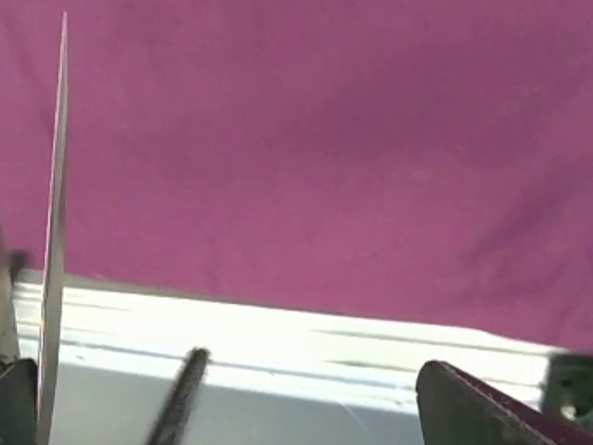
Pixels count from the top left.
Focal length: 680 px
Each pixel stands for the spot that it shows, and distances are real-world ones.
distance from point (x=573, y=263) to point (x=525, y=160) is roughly 7 centimeters
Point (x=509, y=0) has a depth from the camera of 26 centimeters.
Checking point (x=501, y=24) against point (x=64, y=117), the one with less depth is point (x=501, y=24).
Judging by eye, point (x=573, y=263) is 34 centimeters from the camera.
